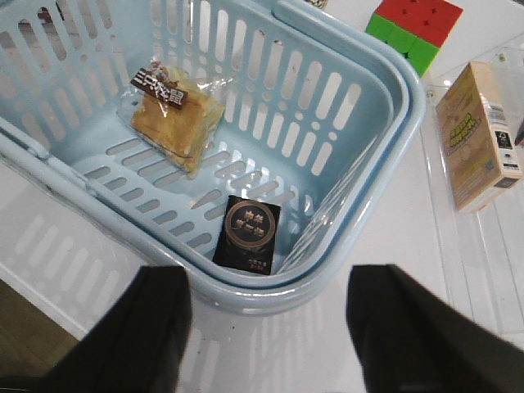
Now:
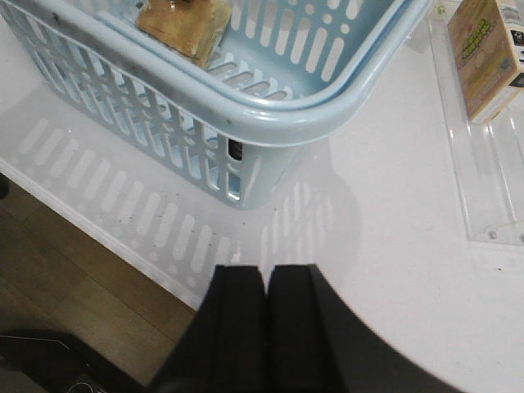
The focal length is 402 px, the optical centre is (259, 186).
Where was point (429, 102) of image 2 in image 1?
[417, 190]
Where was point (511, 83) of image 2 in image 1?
[495, 185]
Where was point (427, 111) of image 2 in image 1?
[416, 199]
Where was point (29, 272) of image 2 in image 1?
[23, 316]
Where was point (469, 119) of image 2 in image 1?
[456, 208]
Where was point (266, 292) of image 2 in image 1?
on the gripper
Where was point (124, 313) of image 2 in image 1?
hidden
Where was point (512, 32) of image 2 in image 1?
[497, 133]
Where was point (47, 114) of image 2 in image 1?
[42, 210]
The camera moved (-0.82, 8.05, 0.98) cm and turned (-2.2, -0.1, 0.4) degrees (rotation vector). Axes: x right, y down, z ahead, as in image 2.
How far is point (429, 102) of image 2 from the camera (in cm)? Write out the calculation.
Same point in image 1: (417, 190)
Lens distortion: small
Corrected for the turn = (417, 190) rotated by (2.2, 0.1, -0.4) degrees = (418, 173)
Shift in y = 173 - 102 = 71 px
Pixels from centre = 173 - 186 = -13 px
Depth = (focal length * move down - pixels from centre * move ahead) / shift = (402 * 8.05 - (-13) * 0.98) / 71 = (3236.1 - (-12.74)) / 71 = 3248.84 / 71 = 45.8 cm
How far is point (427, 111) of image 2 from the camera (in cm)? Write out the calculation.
Same point in image 1: (416, 199)
Lens distortion: small
Corrected for the turn = (416, 199) rotated by (2.2, 0.1, -0.4) degrees = (417, 182)
Shift in y = 182 - 111 = 71 px
Pixels from centre = 182 - 186 = -4 px
Depth = (focal length * move down - pixels from centre * move ahead) / shift = (402 * 8.05 - (-4) * 0.98) / 71 = (3236.1 - (-3.92)) / 71 = 3240.02 / 71 = 45.6 cm
